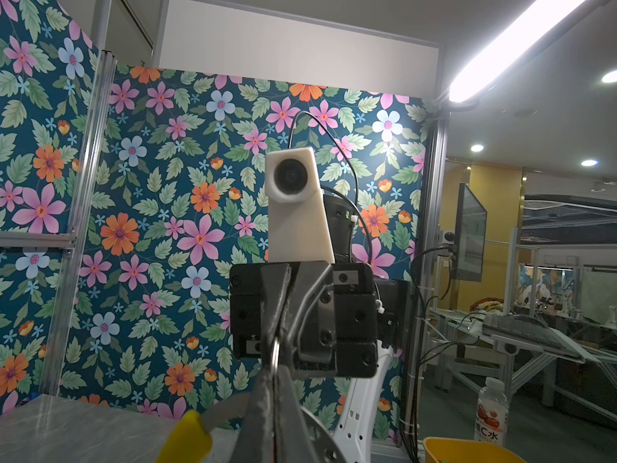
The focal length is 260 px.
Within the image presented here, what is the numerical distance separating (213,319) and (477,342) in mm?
741

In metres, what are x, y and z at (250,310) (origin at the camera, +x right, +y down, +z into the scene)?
(-0.043, 0.053, 0.183)

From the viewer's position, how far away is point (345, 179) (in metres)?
0.791

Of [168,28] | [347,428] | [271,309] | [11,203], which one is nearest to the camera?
[271,309]

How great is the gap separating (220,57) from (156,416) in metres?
1.034

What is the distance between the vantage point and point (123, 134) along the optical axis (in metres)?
0.738

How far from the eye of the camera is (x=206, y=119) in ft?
2.499

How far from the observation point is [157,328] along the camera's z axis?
71.3 cm

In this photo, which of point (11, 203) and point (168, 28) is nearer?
point (11, 203)

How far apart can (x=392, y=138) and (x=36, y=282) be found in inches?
41.75

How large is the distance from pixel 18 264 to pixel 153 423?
500mm

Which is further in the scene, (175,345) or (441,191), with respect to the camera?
(441,191)

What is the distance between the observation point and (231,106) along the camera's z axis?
2.527ft

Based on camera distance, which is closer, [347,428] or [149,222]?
[347,428]

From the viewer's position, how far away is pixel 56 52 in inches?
22.82

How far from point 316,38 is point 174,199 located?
2.327ft

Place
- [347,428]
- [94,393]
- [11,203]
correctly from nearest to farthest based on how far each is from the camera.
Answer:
[347,428]
[11,203]
[94,393]

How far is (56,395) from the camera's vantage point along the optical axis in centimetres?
65.9

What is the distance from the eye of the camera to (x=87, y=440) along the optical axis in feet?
1.676

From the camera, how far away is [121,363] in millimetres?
694

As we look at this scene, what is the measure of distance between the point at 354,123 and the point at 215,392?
847 mm

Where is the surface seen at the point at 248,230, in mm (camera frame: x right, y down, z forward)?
(-186, -1, 757)

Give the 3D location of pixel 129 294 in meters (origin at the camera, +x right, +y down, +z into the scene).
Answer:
(-0.537, 0.176, 0.710)
